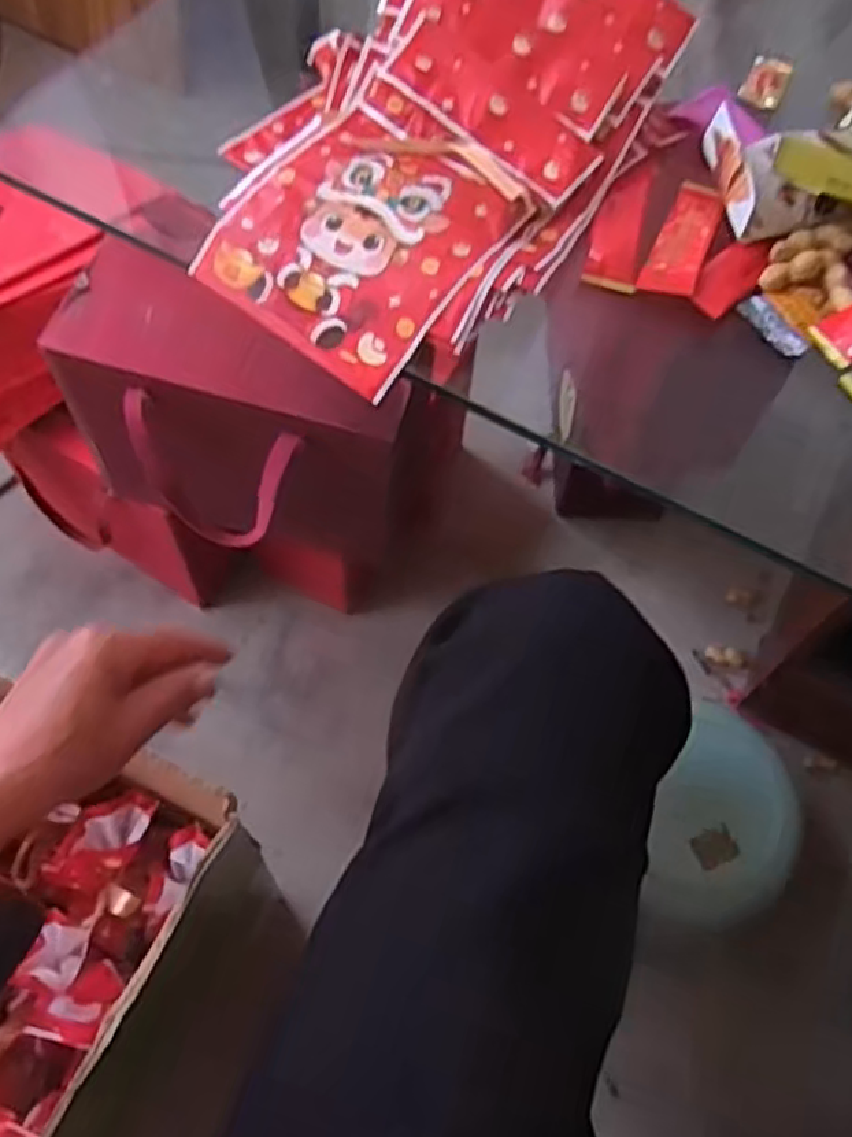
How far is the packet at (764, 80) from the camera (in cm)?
64.3
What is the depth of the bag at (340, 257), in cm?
53.2
